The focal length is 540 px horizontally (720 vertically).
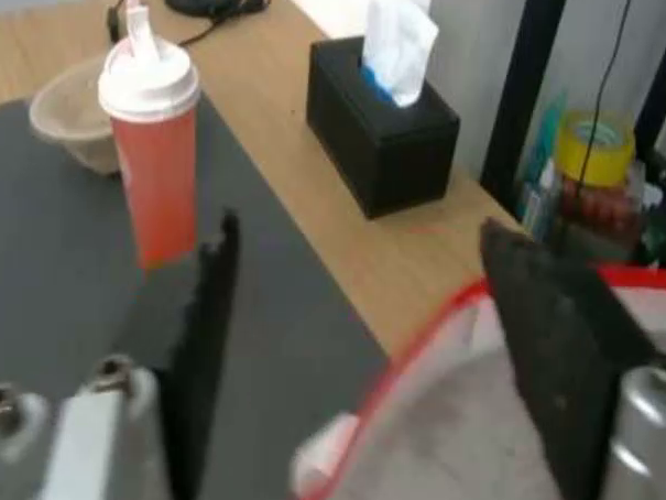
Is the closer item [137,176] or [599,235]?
[137,176]

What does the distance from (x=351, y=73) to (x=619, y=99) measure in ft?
2.50

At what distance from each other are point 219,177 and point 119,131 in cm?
24.7

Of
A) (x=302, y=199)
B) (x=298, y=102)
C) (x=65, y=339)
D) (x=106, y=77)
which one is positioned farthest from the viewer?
(x=298, y=102)

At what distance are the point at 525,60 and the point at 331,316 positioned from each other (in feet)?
1.45

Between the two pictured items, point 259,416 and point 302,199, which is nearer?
point 259,416

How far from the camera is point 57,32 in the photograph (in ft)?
2.92

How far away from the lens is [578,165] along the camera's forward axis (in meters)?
0.89

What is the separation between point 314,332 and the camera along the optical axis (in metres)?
0.57

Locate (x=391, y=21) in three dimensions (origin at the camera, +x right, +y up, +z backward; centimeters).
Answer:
(7.7, 22.7, -71.3)

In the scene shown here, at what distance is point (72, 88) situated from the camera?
68.9cm

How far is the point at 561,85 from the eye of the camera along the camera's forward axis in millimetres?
1051

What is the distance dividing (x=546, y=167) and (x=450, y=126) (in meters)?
0.33

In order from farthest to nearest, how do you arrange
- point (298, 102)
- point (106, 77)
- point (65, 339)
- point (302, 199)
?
point (298, 102) → point (302, 199) → point (65, 339) → point (106, 77)

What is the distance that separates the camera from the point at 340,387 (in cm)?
53.0

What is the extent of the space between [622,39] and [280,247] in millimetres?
845

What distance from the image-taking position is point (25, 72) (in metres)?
0.81

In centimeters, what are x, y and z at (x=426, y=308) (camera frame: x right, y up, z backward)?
(10.6, -5.0, -61.1)

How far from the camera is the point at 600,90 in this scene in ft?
3.68

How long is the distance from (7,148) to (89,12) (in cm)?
33.2

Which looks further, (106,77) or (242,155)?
(242,155)

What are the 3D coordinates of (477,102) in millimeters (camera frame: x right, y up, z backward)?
(252, 193, -945)

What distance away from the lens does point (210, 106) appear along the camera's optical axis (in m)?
0.81
